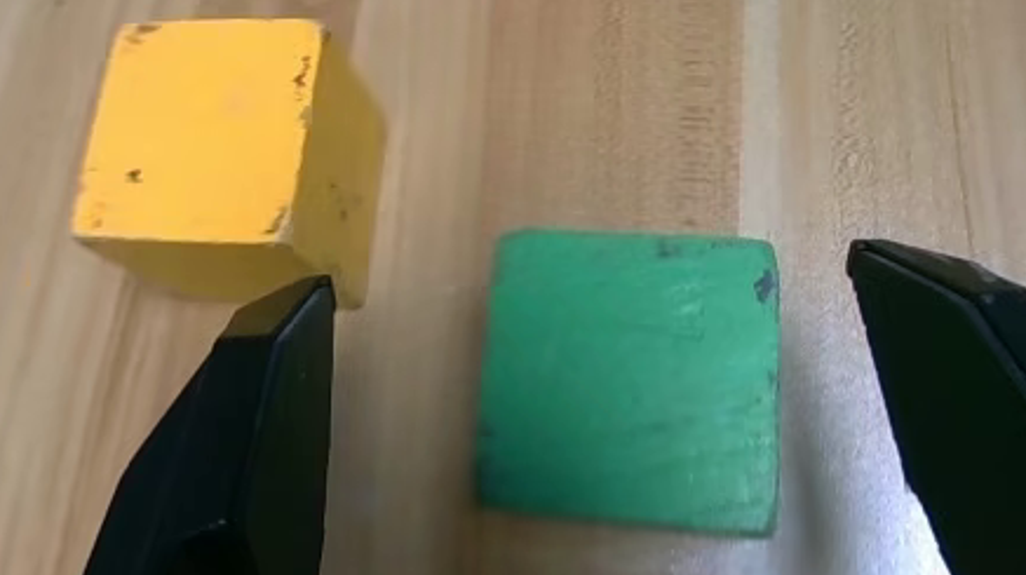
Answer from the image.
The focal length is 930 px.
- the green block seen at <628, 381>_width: 0.042 m
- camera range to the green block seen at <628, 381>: 0.131 m
